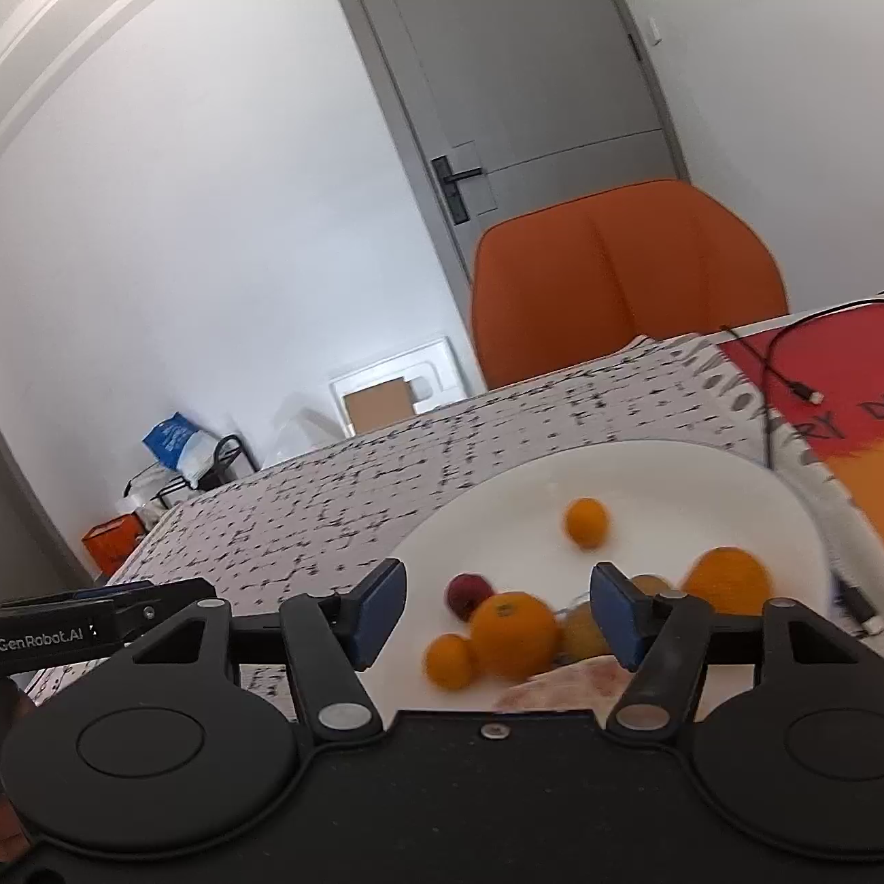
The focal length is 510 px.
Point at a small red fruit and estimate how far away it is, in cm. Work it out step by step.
Position in the image: (466, 591)
Edge pixels: (449, 609), (483, 577)
Span in the image = √((483 - 449)² + (609 - 577)²) = 47 px
Physical span ≈ 2.3 cm
Distance = focal length · physical span / span in the image = 510 · 2.3 / 47 = 25.0 cm
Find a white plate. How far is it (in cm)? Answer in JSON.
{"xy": [684, 475], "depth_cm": 24.3}
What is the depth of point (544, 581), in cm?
24.7
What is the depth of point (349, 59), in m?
1.26
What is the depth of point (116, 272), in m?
1.55
